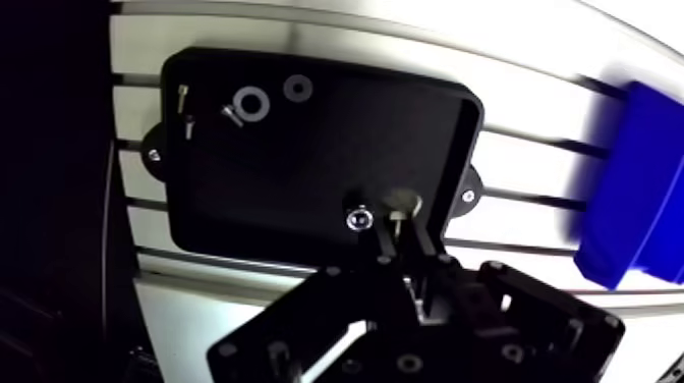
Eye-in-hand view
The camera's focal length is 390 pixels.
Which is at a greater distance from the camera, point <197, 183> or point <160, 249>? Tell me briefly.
Ranking point <197, 183> and point <160, 249> by depth, the farther comes out as point <160, 249>.

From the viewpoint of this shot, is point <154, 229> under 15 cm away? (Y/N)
N

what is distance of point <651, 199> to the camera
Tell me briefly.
From where the picture was taken, point <651, 199> is about 20.0 cm away.

